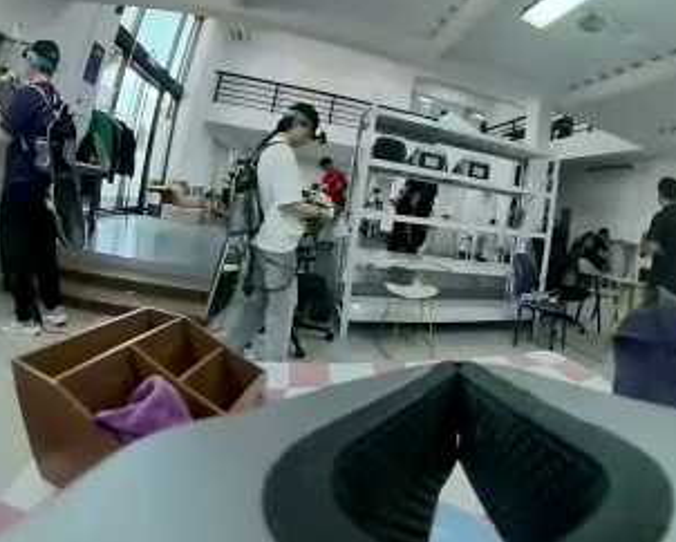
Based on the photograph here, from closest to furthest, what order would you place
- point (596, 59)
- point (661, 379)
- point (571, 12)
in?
point (661, 379) < point (571, 12) < point (596, 59)

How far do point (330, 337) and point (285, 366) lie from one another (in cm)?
222.0

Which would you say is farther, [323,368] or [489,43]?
[489,43]

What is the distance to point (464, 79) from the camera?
3.108m

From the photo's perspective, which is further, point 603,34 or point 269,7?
point 269,7

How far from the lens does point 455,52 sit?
2944 mm

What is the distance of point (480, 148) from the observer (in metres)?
3.125

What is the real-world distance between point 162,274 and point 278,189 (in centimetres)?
197.7

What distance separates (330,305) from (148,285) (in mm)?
1533

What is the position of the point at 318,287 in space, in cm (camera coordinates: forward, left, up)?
(269.7, 14.6, -12.9)

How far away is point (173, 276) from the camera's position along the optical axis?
3184 millimetres

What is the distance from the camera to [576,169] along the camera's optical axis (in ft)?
15.101

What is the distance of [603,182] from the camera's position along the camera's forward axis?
427.3cm

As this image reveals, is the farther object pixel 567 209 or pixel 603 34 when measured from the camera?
pixel 567 209

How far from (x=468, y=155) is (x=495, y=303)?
5.275 ft

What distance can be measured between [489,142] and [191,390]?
3.329m

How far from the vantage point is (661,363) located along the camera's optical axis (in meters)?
0.190

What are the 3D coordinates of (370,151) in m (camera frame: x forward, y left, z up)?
(2.628, -0.229, 0.959)

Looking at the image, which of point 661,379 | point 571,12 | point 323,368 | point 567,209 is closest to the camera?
point 661,379

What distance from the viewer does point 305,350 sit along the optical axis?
8.358 feet

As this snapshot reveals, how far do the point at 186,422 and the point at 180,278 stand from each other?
317.1 centimetres

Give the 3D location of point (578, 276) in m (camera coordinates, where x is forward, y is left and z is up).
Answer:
(3.242, -2.704, -0.175)

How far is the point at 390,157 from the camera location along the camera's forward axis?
277.3 centimetres
